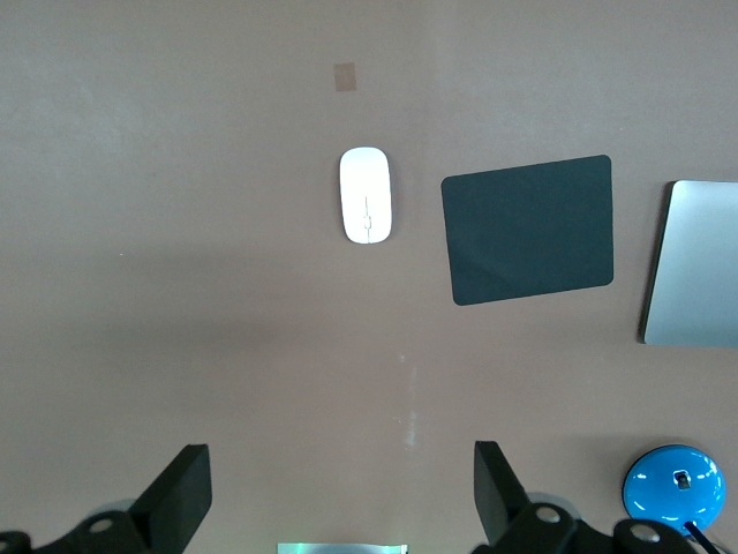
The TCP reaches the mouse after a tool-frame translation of 0.00 metres to the right, 0.16 metres up and 0.37 metres forward.
